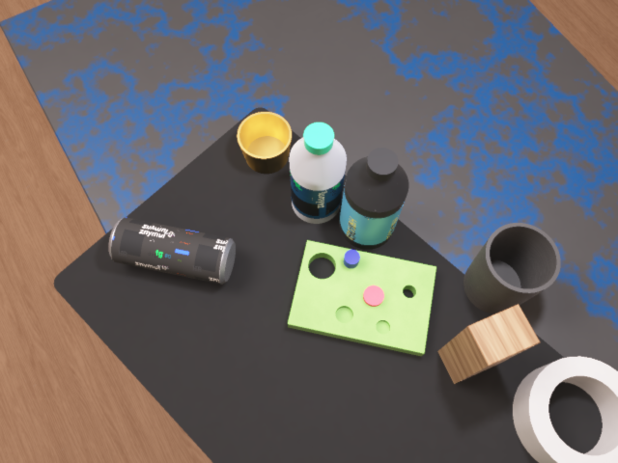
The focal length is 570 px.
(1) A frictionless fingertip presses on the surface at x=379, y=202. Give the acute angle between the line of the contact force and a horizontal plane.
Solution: About 33°.
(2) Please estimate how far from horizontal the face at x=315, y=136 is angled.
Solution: About 0°.
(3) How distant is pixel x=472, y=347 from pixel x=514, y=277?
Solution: About 6.8 inches.
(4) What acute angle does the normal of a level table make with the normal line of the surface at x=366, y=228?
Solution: About 90°.
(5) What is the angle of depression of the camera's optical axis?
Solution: About 68°.
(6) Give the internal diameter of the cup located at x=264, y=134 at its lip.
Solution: About 2.4 inches.
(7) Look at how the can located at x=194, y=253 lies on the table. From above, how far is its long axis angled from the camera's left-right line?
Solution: About 12°.
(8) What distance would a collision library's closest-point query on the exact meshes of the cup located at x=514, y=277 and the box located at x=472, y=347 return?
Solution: About 0.9 inches.
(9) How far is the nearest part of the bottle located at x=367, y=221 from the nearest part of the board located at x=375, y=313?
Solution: About 0.4 inches.
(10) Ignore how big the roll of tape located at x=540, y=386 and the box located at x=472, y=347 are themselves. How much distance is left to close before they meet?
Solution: About 1.2 inches.
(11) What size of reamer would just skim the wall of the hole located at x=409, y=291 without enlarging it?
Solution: About 0.6 inches.
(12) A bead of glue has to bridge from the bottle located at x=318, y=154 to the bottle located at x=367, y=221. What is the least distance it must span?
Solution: About 0.2 inches.
